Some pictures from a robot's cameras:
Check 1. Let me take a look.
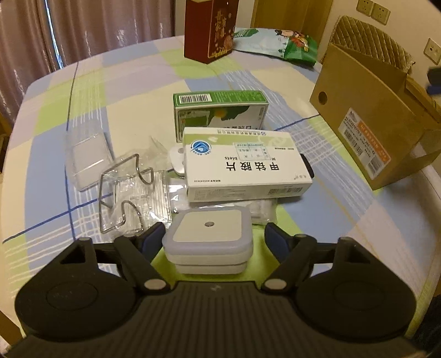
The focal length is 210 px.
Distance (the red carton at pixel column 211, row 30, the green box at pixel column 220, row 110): 22.9 centimeters
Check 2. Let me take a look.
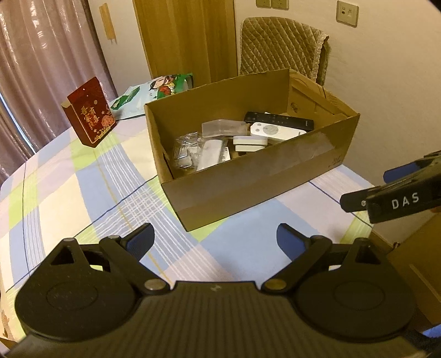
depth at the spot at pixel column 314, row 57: 58.7 centimeters
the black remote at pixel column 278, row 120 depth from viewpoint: 40.6 centimeters
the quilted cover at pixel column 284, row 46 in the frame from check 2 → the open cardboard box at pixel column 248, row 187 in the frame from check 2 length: 69.4 centimeters
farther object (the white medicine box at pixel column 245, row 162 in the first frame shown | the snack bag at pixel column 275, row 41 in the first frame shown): the snack bag
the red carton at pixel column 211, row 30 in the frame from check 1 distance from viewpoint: 32.3 centimeters
